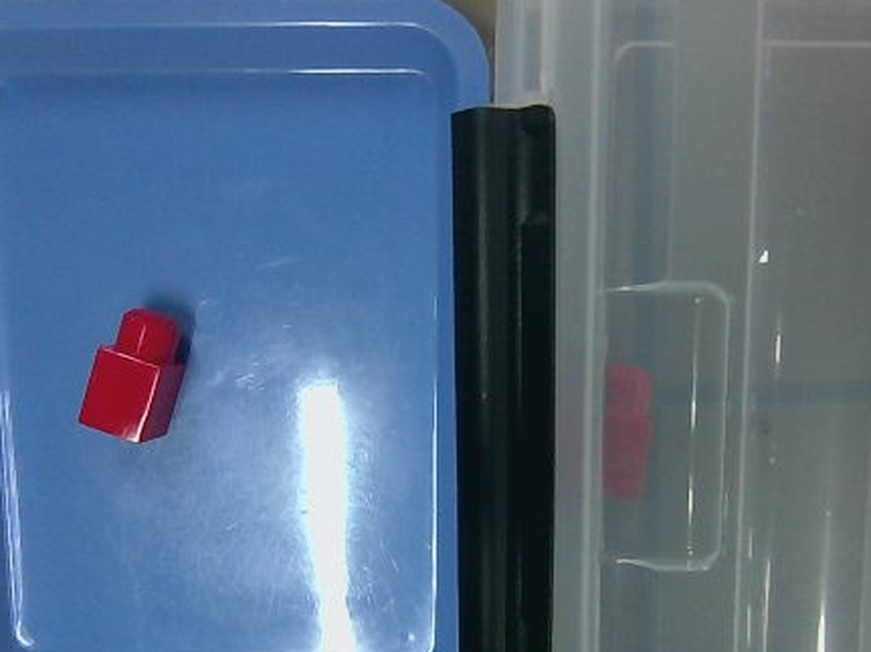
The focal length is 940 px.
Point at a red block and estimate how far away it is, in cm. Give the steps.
Position in the image: (134, 382)
Opposite edges: (119, 437), (154, 313)
Size in pixels = sqrt((154 - 119)^2 + (437 - 313)^2) = 129 px
True size: about 5.9 cm
Distance from the camera = focal length * true size / size in pixels = 940 * 5.9 / 129 = 43.0 cm
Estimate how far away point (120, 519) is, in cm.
46.1
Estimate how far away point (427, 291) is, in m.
0.44
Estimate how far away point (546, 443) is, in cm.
26.7
